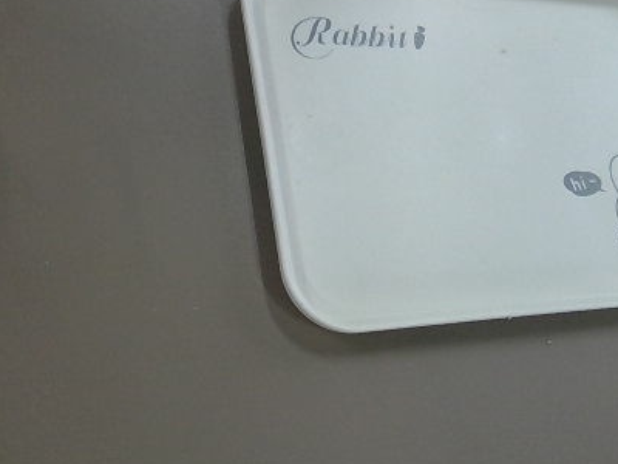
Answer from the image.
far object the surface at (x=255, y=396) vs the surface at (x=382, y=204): the surface at (x=382, y=204)
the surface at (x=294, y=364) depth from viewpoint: 341 millimetres
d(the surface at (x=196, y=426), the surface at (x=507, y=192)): 222 millimetres
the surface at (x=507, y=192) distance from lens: 418 millimetres
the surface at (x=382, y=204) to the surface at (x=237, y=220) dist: 81 millimetres
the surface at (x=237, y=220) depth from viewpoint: 356 millimetres
